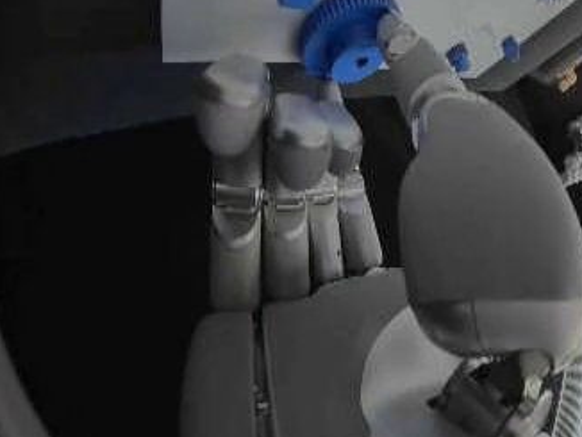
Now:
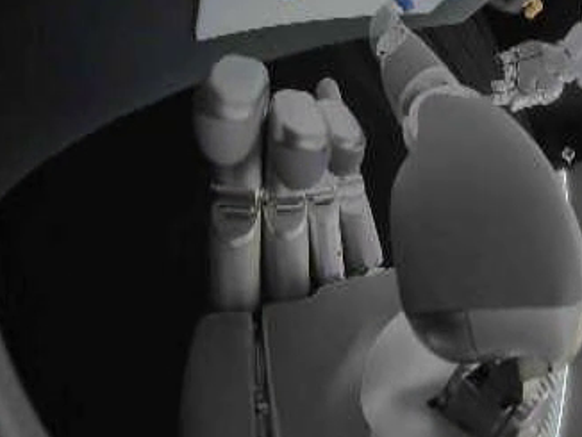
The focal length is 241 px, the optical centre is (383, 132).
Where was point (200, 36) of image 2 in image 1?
[167, 57]
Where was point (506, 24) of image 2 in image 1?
[538, 95]
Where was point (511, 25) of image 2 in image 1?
[543, 97]
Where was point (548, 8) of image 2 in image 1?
out of view
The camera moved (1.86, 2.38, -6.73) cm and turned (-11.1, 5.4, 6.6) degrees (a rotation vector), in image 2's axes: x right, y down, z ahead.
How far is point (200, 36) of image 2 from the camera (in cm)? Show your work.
Match in image 1: (167, 57)
Lens distortion: too large to triangulate
Estimated depth ≈ 13.8 cm
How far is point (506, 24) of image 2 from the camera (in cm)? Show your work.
Match in image 1: (538, 95)
Lens distortion: too large to triangulate
Estimated depth ≈ 234.7 cm
